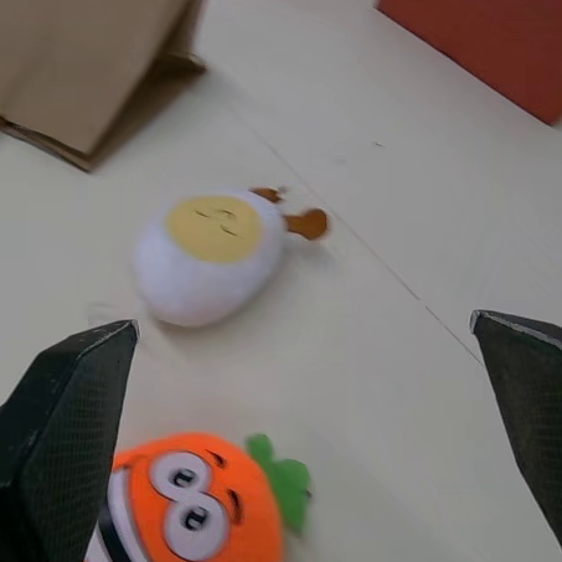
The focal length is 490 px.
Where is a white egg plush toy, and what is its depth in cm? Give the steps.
Pixel: (205, 258)
Opposite edges: (182, 200), (260, 288)
Apparent size = sqrt((260 - 182)^2 + (288 - 200)^2) = 118 px
Real size: about 6.0 cm
Distance from the camera = focal length * real size / apparent size = 490 * 6.0 / 118 = 24.9 cm
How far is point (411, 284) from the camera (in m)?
0.312
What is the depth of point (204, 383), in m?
0.240
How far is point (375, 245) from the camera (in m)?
0.323
